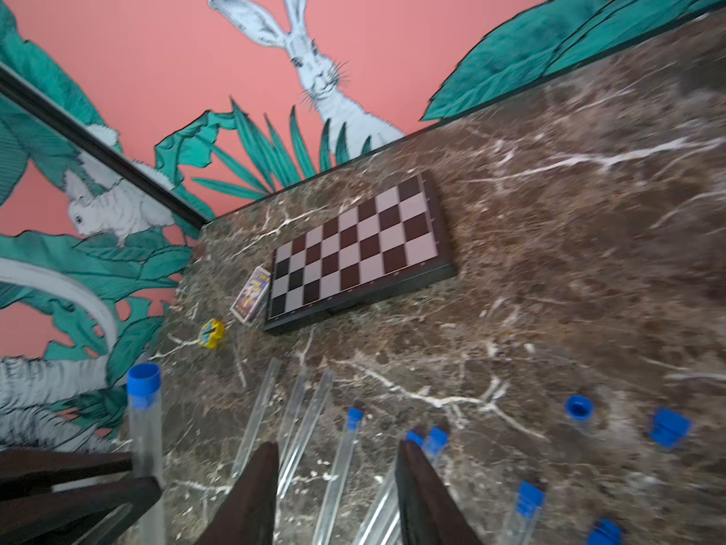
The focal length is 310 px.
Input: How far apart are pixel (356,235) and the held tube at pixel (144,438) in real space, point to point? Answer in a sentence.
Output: A string stretched from pixel (356,235) to the held tube at pixel (144,438) would measure 0.320 m.
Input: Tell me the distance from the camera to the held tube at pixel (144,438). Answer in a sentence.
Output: Relative to the camera, the held tube at pixel (144,438) sits at a depth of 0.153 m.
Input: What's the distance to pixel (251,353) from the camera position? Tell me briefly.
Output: Pixel (251,353) appears at a camera distance of 0.471 m.
